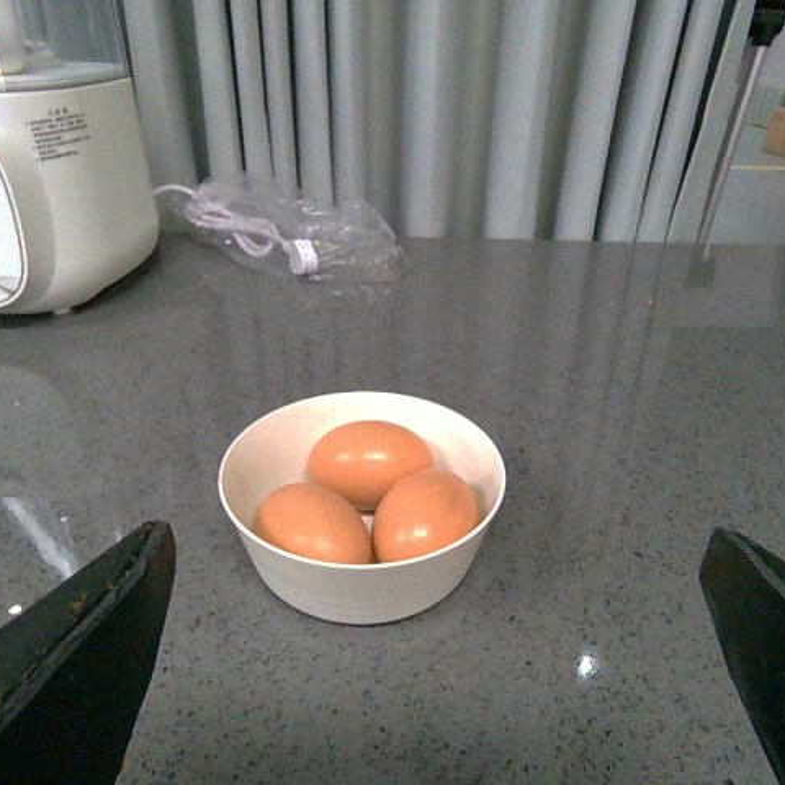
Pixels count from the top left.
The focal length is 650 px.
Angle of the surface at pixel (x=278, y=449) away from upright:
24 degrees
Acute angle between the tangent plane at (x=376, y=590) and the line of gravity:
15 degrees
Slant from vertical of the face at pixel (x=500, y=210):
0 degrees
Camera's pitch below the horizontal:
30 degrees
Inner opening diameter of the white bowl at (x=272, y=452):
11.2 centimetres
